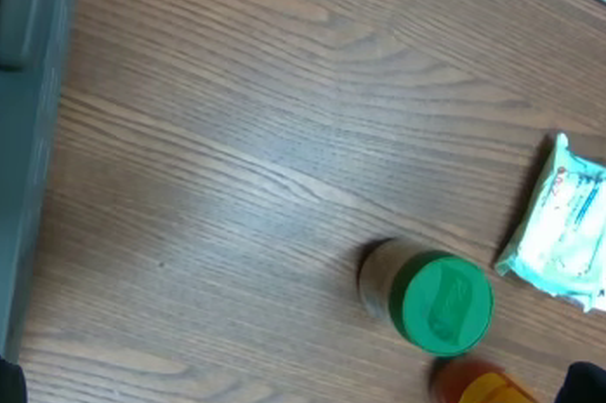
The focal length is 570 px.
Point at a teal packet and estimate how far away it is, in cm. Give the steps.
Pixel: (566, 254)
Edge pixels: (550, 292), (603, 168)
Apparent span = sqrt((603 - 550)^2 + (292 - 168)^2) = 135 px
Physical span: about 10.8 cm
Distance = focal length * physical span / apparent span = 570 * 10.8 / 135 = 45.6 cm
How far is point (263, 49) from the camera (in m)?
0.417
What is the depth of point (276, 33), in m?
0.419
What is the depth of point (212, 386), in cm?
42.1
